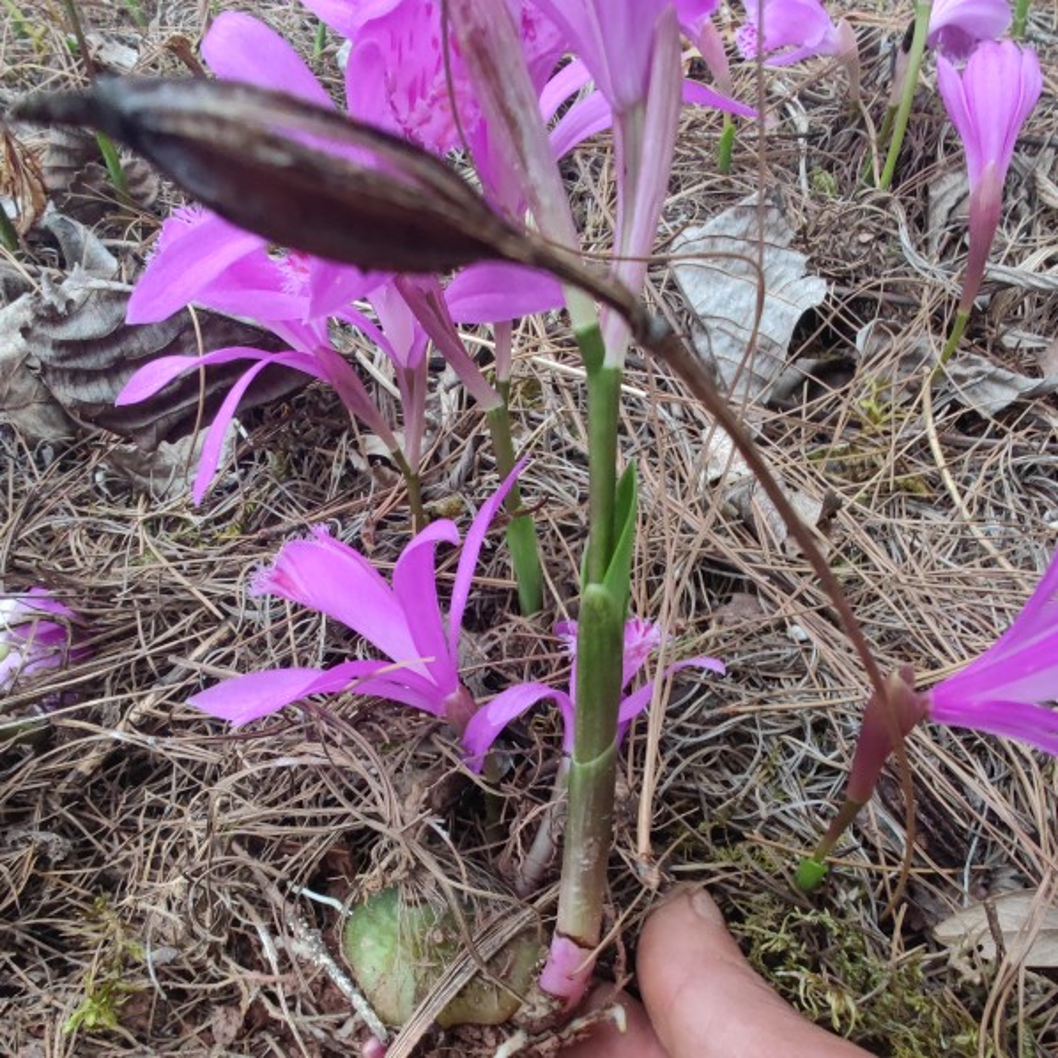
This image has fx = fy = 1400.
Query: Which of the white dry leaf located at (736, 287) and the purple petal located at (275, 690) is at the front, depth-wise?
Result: The purple petal
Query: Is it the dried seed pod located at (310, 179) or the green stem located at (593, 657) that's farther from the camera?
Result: The green stem
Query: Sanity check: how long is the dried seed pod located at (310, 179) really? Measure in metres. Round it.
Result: 0.07 metres
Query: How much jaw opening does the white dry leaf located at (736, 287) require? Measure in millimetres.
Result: 36 millimetres
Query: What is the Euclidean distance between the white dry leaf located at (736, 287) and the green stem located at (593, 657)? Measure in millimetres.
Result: 178 millimetres
